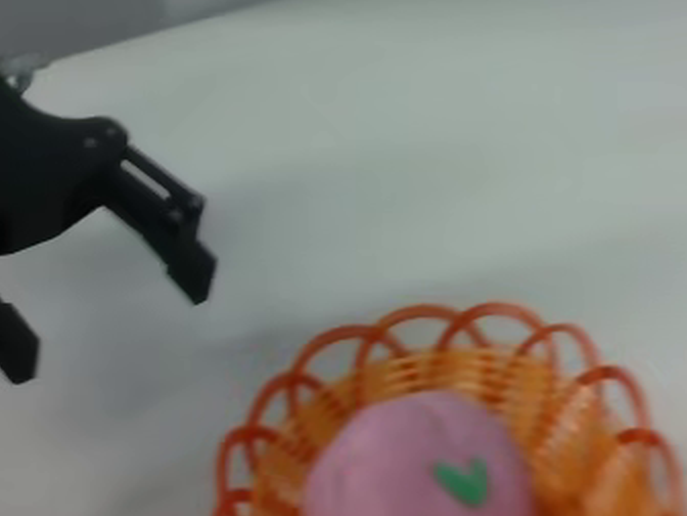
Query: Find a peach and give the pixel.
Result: (x=418, y=514)
